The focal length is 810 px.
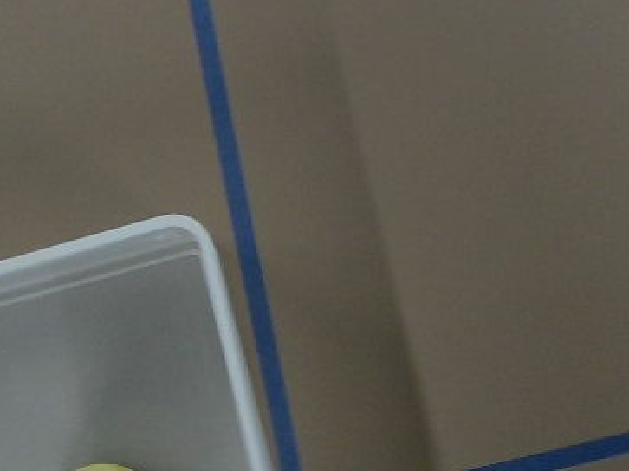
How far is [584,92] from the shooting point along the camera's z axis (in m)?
0.399

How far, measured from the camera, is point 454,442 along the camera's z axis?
40.0 centimetres

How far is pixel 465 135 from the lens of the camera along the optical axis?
39.7 cm

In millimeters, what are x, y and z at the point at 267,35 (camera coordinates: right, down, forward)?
(-23, -99, 394)

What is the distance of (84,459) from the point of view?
395mm

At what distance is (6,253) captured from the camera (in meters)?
0.392

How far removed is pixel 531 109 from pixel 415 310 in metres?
0.115

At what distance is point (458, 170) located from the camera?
1.305ft

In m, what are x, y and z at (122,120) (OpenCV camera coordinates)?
(-0.094, -0.057, 0.392)

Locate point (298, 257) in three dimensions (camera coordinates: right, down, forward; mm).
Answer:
(-8, 10, 396)

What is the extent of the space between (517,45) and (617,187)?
0.284 feet

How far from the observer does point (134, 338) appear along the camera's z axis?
39.4cm

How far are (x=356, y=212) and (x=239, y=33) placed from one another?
0.105 meters

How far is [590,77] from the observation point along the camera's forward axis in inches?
15.71

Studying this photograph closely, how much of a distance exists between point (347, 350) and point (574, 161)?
146 mm

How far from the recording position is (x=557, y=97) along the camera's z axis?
39.9 cm

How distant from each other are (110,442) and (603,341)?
0.245 m

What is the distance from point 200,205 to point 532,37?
0.185m
